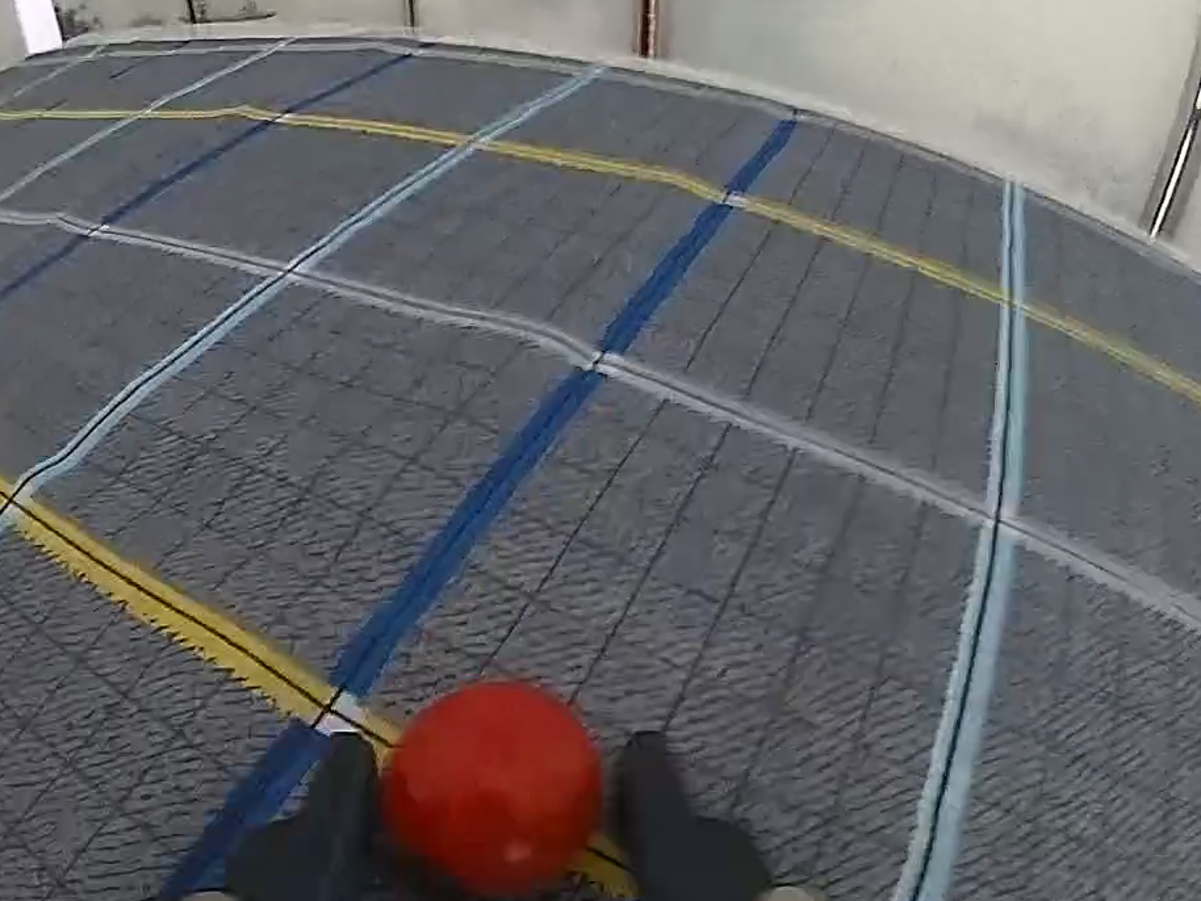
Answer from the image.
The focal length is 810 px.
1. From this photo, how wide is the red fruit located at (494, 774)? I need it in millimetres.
About 30 mm
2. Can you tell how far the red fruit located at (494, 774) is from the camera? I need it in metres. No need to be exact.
About 0.11 m
